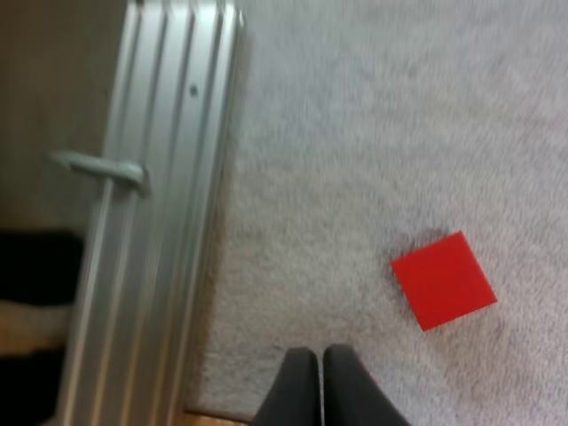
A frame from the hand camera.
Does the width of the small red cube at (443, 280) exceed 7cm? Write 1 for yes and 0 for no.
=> 0
